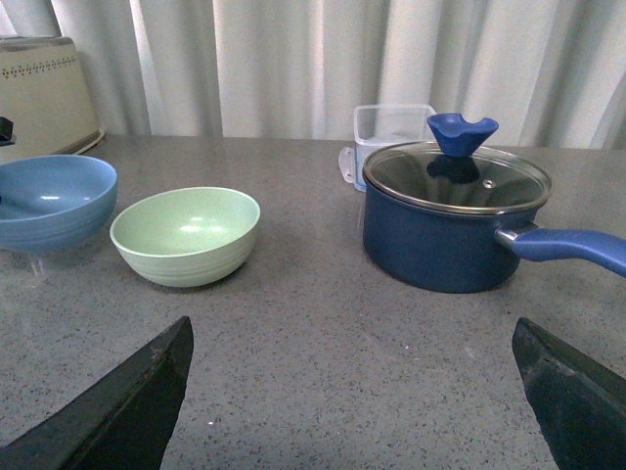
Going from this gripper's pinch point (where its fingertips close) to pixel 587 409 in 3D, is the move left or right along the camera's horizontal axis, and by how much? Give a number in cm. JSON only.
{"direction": "right", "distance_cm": 4.6}

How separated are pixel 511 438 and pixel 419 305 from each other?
12.8 cm

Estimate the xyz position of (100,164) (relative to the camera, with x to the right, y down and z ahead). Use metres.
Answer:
(-0.230, -0.081, 0.418)

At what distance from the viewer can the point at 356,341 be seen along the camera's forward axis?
30.9 cm

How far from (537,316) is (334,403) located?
199 mm

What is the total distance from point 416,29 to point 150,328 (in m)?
0.608

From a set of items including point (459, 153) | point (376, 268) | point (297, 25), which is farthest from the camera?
point (297, 25)

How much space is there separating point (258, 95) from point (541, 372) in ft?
2.406

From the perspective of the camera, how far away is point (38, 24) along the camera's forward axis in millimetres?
702

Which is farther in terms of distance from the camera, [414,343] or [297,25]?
[297,25]

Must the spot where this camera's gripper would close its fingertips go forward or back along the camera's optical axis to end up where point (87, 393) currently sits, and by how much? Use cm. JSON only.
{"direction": "back", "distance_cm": 2.9}

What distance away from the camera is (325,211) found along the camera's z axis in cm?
50.6

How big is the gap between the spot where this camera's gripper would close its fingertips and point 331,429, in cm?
17.3

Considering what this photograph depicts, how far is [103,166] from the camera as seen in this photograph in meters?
0.415

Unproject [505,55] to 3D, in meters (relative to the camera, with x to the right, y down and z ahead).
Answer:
(0.326, -0.314, 0.657)

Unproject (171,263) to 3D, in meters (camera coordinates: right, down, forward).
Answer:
(-0.115, 0.019, 0.315)

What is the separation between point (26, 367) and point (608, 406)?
1.139 feet

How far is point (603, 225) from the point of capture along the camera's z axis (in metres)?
0.474

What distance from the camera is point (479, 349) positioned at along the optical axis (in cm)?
30.1

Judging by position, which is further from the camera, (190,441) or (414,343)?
(414,343)

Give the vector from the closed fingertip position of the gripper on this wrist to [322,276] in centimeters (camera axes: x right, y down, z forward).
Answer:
(0.1, 1.4, 28.2)

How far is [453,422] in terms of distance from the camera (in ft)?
0.810

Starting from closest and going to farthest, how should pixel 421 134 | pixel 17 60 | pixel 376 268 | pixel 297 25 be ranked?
pixel 376 268 → pixel 17 60 → pixel 297 25 → pixel 421 134

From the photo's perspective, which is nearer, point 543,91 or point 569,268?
point 569,268

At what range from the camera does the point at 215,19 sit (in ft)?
2.182

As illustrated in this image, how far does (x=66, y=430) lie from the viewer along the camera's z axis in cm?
6.2

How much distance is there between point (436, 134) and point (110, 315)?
332 mm
